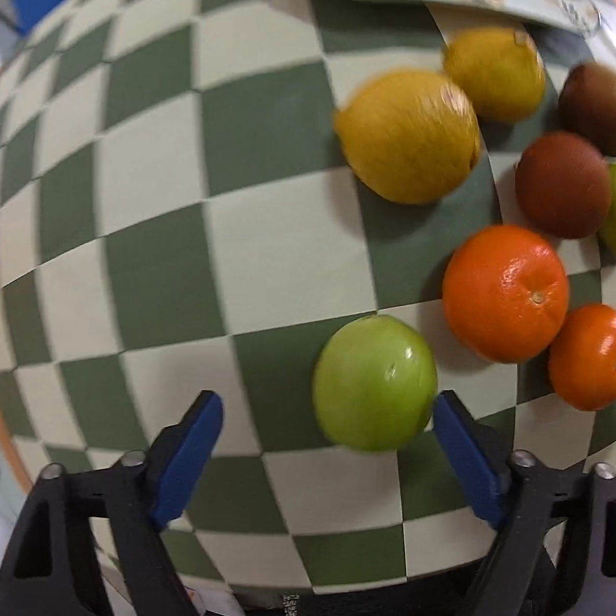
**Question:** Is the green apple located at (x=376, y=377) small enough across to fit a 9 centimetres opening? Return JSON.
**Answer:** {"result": true}

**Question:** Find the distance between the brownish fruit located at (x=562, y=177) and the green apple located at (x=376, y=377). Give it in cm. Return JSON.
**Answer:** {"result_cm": 13.1}

